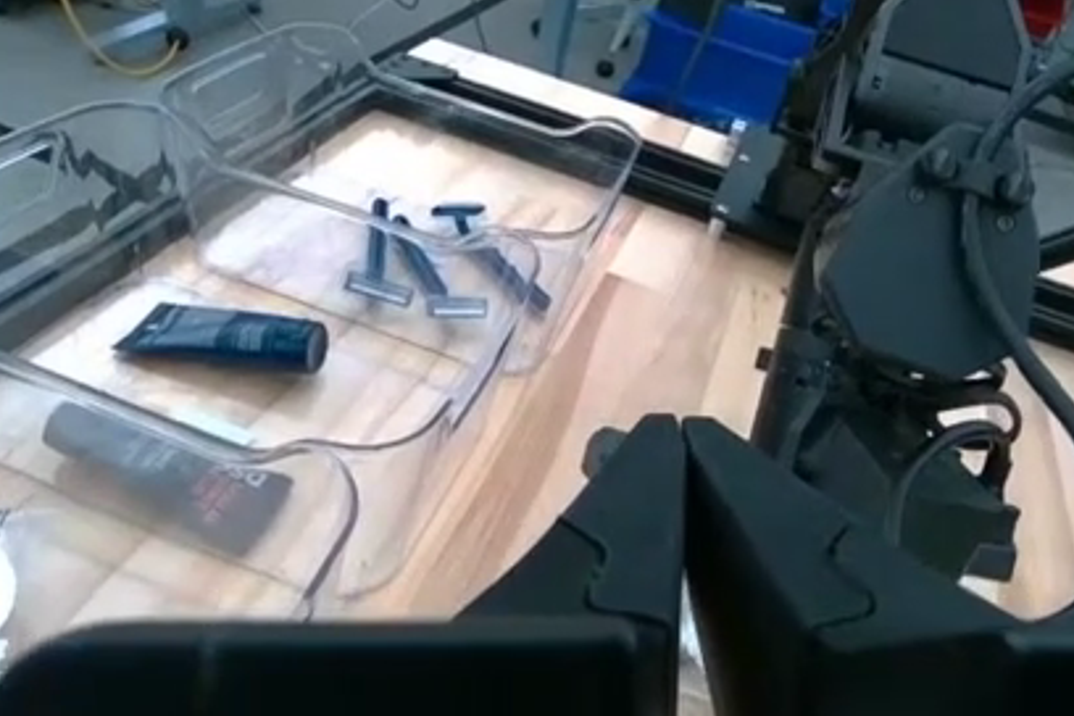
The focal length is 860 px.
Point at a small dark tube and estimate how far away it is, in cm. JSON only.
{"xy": [238, 340], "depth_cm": 43.9}
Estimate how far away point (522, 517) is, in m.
0.421
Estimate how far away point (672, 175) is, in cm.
72.9
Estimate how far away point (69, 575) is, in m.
0.345
